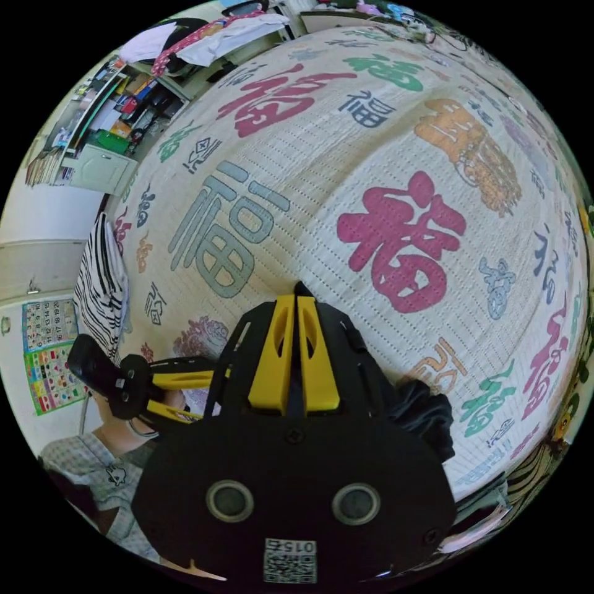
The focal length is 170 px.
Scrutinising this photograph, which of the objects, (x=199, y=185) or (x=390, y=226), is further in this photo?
(x=199, y=185)

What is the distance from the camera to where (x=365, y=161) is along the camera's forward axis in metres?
0.119

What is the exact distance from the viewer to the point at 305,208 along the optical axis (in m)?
0.142

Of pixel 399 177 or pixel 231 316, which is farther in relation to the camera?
pixel 231 316

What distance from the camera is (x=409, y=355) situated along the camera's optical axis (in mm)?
134

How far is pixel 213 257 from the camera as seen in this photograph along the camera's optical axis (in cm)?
17.2

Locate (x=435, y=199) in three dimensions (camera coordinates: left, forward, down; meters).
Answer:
(-0.125, 0.109, -0.091)

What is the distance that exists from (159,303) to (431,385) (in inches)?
13.72

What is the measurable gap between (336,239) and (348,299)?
52mm

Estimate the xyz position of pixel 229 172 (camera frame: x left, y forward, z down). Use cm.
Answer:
(7.5, 15.7, -14.5)

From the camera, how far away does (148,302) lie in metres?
0.214

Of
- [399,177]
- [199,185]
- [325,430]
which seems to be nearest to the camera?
[325,430]

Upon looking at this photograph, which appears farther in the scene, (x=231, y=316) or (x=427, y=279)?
(x=231, y=316)

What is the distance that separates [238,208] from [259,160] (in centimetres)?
5.8

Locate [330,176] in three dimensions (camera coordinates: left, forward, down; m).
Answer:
(-0.030, 0.131, -0.112)

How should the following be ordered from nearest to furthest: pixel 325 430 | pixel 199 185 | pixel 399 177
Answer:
pixel 325 430, pixel 399 177, pixel 199 185

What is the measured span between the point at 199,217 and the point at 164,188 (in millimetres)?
117

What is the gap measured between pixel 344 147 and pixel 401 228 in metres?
0.096

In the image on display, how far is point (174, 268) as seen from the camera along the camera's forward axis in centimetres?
19.0

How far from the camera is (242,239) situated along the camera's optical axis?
0.529 feet

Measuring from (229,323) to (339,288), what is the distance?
0.118m

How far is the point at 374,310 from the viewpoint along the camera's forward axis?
0.139 meters

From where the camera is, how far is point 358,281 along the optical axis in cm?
14.0
